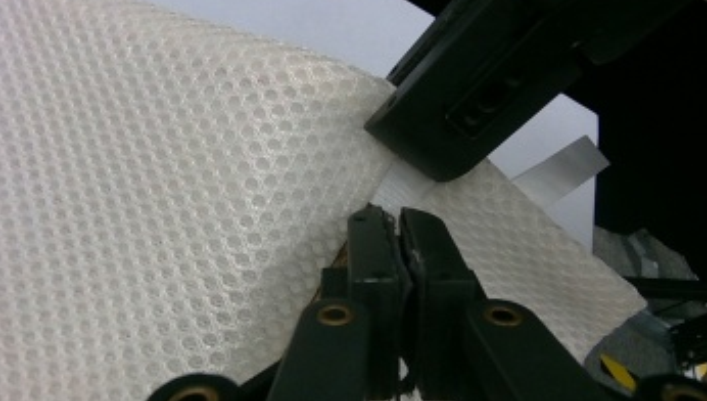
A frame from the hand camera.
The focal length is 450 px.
What depth does the camera see the spot at 11,183 at? Give it in centimeters. About 12.7 centimetres.
Given the spot at 591,197 and the spot at 189,58, return the one farther from the camera. The spot at 591,197.
how far away is the spot at 144,76 from the camera in this shot
Give it in centimeters. About 12.9 centimetres.
From this vantage point, how far off is the spot at 70,140? Give it in centimeters. About 13.0 centimetres.
What's the z-distance of the spot at 191,164 from the camera? Give it in centimeters. About 12.4 centimetres.
Let me know the depth of the spot at 495,314. Give it in centimeters. About 6.8 centimetres.
Report the point-to-point distance between the spot at 144,76 and the spot at 189,58. Give it in centimeters. About 1.5 centimetres.
